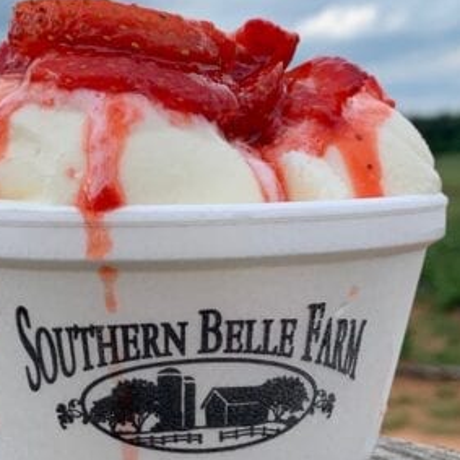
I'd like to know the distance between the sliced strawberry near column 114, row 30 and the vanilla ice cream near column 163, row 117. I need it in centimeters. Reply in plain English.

Taking depth into account, the sliced strawberry near column 114, row 30 and the vanilla ice cream near column 163, row 117 are 2.8 cm apart.

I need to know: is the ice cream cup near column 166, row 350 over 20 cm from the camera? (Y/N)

Y

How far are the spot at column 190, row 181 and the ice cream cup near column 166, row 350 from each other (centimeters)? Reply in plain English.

The segment joining the spot at column 190, row 181 and the ice cream cup near column 166, row 350 has a length of 3.4 cm.

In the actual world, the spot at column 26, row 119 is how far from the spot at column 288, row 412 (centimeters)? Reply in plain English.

The straight-line distance between the spot at column 26, row 119 and the spot at column 288, row 412 is 8.1 cm.

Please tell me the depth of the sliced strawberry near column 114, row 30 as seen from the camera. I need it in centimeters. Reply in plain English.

Judging by eye, the sliced strawberry near column 114, row 30 is 45.4 cm from the camera.

